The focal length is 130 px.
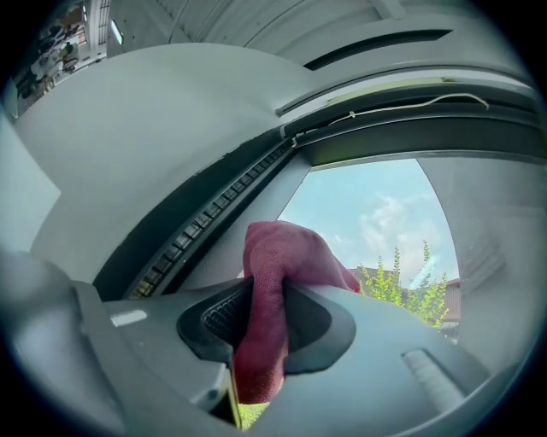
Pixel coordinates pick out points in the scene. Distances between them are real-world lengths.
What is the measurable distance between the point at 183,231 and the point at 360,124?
0.857 feet

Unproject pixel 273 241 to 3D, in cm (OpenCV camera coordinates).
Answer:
(-0.1, 2.2, 10.8)

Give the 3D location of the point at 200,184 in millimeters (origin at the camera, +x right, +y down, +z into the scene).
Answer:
(-92, -40, 148)

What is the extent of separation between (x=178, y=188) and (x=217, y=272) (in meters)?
0.112

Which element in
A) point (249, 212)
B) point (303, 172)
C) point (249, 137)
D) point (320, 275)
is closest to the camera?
point (320, 275)

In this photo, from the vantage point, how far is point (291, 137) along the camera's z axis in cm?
23.3

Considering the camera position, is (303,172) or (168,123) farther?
(303,172)

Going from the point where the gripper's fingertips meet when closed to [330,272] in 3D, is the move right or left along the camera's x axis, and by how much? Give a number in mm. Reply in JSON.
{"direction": "right", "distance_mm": 55}

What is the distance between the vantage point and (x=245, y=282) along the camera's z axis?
93mm

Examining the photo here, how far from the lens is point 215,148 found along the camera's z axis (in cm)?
16.8

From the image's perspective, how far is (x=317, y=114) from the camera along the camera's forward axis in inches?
7.56

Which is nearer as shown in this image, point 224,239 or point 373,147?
point 224,239

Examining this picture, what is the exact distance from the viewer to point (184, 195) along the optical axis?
13.4 cm

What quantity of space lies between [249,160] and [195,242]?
0.145 meters

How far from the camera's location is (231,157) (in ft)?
0.600

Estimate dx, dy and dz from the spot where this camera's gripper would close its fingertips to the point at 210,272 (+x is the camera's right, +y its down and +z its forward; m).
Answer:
(-0.062, 0.009, 0.020)

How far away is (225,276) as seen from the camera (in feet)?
0.457

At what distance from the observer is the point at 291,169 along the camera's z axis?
0.230 m

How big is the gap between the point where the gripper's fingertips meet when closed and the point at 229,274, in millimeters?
61

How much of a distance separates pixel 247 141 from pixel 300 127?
0.354ft

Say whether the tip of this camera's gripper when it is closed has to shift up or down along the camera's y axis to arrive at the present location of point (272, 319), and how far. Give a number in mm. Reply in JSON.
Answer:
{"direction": "down", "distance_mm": 26}

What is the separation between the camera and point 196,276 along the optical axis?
115mm

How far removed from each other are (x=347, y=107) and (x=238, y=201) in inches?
8.79

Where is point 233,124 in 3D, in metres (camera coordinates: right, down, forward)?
(-0.067, -0.156, 0.185)

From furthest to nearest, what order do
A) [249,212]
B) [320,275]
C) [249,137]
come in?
[249,137]
[249,212]
[320,275]

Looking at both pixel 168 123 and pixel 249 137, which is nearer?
pixel 168 123

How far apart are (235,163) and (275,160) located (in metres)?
0.065
